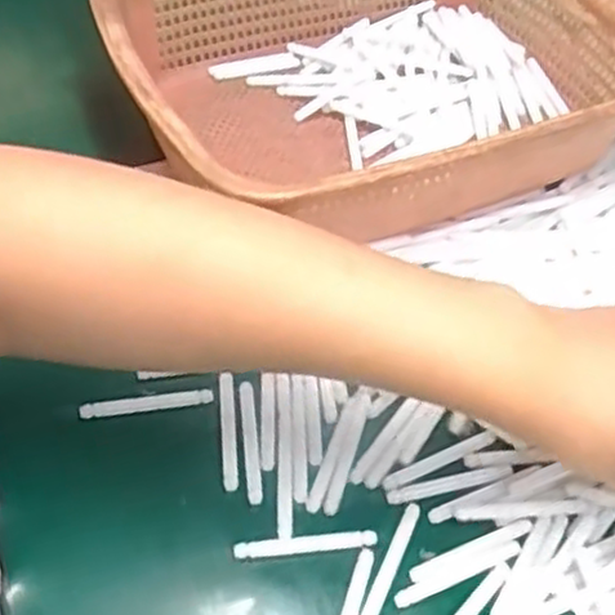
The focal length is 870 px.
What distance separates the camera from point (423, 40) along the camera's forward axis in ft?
1.822

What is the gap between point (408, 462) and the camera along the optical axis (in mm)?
384

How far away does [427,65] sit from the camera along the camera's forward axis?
1.785 ft

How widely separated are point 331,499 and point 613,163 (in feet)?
0.893

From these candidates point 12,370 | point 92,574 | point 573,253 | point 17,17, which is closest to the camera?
point 92,574

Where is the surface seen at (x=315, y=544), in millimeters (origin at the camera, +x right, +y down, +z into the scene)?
(3, 97, 358)

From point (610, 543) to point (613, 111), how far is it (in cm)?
20.7

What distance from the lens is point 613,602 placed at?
1.147 feet

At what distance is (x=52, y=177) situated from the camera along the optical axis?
10.94 inches

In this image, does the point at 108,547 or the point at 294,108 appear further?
the point at 294,108

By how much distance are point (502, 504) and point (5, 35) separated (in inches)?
20.96

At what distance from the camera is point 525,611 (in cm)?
34.8

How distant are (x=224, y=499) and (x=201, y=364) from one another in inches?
3.75

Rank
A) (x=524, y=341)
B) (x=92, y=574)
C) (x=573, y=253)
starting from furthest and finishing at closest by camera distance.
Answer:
(x=573, y=253) → (x=92, y=574) → (x=524, y=341)

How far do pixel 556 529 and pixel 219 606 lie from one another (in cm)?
14.2

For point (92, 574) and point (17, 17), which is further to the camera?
point (17, 17)

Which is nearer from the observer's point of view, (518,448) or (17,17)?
(518,448)

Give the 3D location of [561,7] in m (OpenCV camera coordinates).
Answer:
(0.156, -0.184, 0.522)

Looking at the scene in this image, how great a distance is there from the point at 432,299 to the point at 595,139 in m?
0.216

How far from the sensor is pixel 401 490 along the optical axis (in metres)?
0.376

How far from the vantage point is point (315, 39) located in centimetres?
55.7

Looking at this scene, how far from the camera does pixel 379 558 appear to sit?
35.7 centimetres

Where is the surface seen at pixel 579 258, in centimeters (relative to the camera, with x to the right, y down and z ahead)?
(14.6, -2.6, 46.2)
